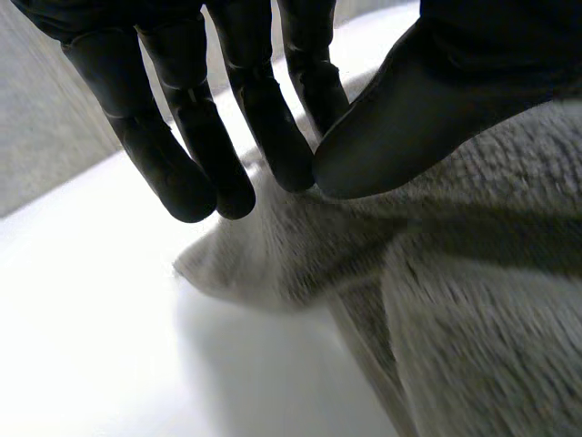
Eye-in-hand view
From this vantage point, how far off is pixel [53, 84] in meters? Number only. 0.525
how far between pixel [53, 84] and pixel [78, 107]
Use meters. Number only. 0.044
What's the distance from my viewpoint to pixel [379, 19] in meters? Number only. 0.742
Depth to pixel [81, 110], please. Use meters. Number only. 0.555
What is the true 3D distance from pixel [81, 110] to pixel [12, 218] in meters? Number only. 0.190
